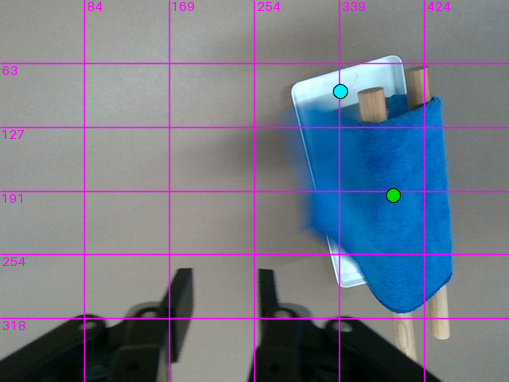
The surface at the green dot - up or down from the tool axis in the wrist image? up
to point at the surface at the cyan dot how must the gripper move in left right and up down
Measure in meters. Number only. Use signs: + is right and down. [0.102, -0.127]
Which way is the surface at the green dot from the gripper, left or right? right
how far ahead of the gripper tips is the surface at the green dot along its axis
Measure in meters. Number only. 0.066
